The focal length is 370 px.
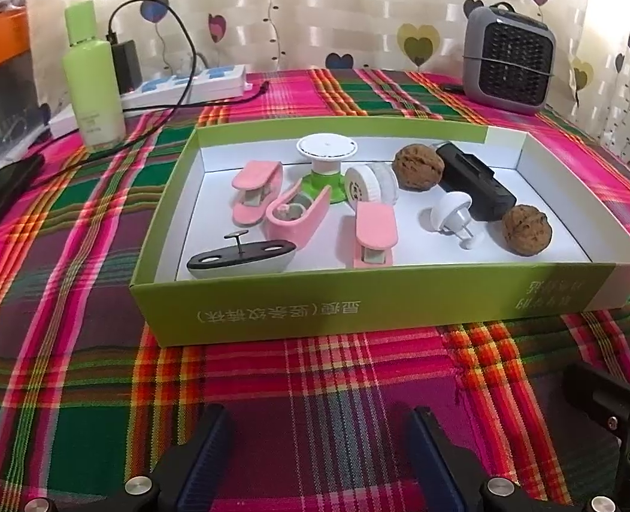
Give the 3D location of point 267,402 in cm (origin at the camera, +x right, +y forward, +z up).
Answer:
(-1.7, 12.2, -5.1)

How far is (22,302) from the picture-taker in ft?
0.528

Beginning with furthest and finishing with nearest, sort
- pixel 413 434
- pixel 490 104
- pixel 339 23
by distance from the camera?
pixel 339 23 → pixel 490 104 → pixel 413 434

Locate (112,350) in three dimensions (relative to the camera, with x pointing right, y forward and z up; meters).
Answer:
(-0.088, 0.138, -0.037)

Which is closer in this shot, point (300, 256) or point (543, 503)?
point (543, 503)

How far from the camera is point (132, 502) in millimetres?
58

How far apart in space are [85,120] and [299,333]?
30.0 cm

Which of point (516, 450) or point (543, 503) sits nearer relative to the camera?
point (543, 503)

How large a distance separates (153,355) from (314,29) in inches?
20.13

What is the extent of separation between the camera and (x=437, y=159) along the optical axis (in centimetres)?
21.1

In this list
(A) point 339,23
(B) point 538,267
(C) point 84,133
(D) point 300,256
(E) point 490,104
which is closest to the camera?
(B) point 538,267

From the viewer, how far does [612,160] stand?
33.2 cm

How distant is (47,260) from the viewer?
0.617 ft

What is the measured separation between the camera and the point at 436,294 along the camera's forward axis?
0.130 metres

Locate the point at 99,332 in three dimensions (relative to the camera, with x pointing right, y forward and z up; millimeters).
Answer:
(-99, 145, -31)

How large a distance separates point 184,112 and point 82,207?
18.0 cm

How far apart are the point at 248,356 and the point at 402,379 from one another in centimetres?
5.9

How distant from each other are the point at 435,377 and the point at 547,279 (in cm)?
6.3

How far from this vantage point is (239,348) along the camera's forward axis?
13.8 cm

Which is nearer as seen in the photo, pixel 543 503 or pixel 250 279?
pixel 543 503

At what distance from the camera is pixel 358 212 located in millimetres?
166

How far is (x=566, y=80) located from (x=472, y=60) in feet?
0.952

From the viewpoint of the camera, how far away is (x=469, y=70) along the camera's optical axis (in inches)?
14.96
